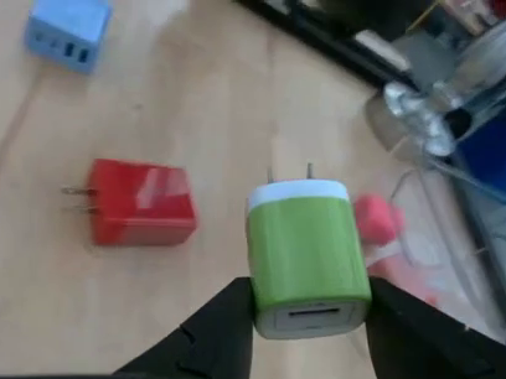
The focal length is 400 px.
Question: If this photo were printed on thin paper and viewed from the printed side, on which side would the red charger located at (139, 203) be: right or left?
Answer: Left

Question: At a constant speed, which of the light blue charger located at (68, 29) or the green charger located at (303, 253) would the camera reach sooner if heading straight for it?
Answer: The green charger

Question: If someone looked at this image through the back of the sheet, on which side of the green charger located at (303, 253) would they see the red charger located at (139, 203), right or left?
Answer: Right

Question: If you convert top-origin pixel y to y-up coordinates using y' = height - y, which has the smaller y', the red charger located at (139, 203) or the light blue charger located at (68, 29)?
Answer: The red charger

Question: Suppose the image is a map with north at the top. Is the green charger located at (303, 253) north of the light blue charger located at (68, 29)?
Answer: No

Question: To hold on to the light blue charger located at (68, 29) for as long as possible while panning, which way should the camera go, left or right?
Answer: Left

